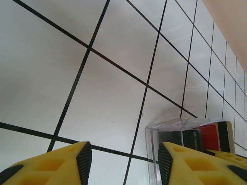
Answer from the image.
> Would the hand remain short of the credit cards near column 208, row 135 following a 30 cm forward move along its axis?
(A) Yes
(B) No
(B)
